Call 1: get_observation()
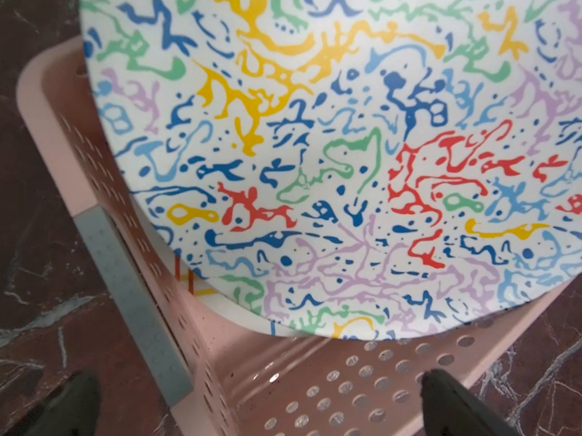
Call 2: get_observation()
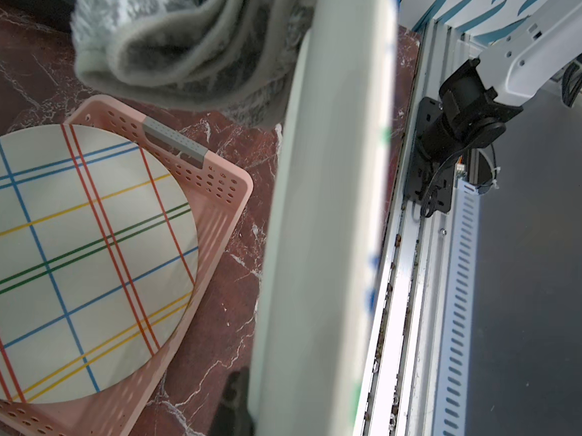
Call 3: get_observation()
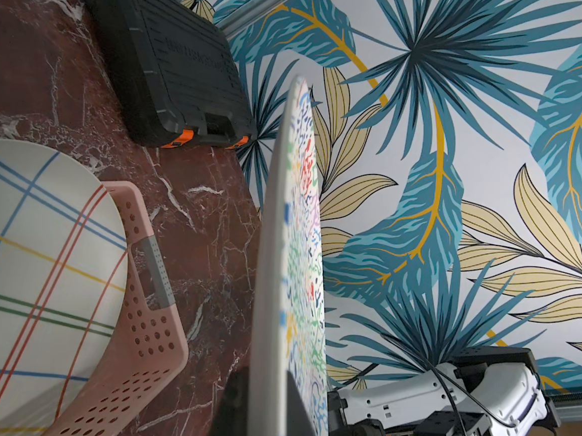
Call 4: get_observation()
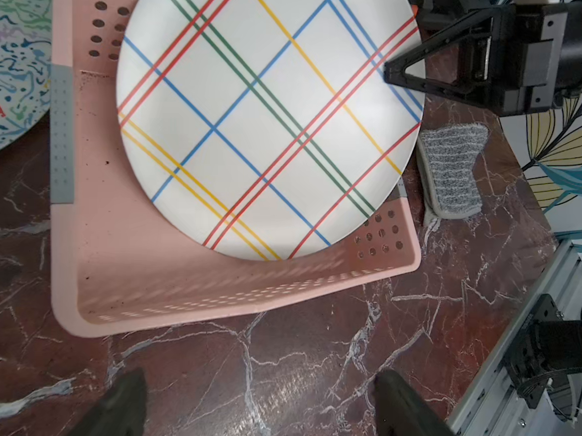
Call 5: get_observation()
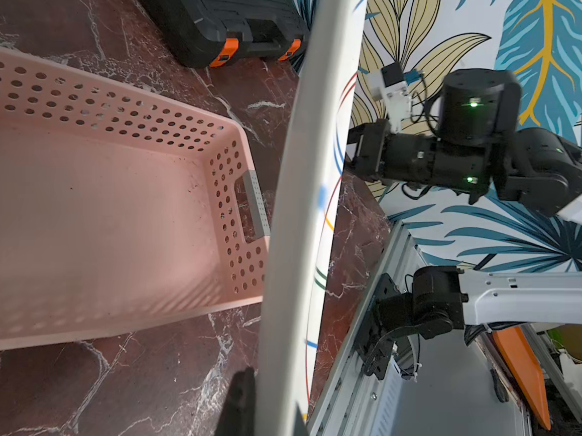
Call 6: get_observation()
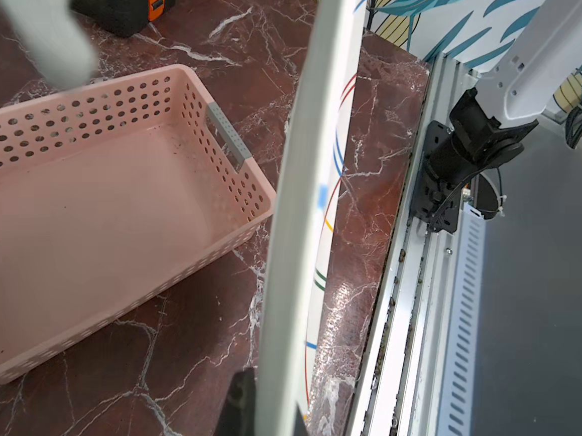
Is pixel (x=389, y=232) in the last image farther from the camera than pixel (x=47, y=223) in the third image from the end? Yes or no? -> yes
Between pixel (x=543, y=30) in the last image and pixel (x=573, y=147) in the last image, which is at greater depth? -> pixel (x=573, y=147) in the last image
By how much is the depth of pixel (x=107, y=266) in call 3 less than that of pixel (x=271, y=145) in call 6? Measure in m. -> 0.128 meters
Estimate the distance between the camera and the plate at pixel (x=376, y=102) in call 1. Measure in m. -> 0.134 meters
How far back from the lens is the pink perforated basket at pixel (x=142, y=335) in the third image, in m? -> 0.400 meters
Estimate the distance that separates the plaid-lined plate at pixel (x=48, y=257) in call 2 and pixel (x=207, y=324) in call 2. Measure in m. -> 0.178 meters
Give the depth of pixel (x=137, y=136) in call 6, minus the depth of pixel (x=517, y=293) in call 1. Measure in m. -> 0.225 meters
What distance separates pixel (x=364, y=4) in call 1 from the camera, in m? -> 0.116 meters
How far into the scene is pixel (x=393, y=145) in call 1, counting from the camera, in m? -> 0.145 meters
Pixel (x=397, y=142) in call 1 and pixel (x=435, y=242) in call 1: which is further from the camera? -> pixel (x=435, y=242) in call 1
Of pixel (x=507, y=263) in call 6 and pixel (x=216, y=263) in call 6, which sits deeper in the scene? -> pixel (x=507, y=263) in call 6
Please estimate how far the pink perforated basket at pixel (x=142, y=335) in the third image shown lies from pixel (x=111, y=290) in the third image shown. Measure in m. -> 0.069 meters
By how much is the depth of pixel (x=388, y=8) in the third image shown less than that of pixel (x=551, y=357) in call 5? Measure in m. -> 0.533 meters
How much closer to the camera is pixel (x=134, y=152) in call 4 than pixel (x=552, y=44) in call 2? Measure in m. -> 0.117 meters
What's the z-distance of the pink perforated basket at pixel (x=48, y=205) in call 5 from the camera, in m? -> 0.297 meters
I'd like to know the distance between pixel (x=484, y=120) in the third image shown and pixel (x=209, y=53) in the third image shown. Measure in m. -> 0.583 meters
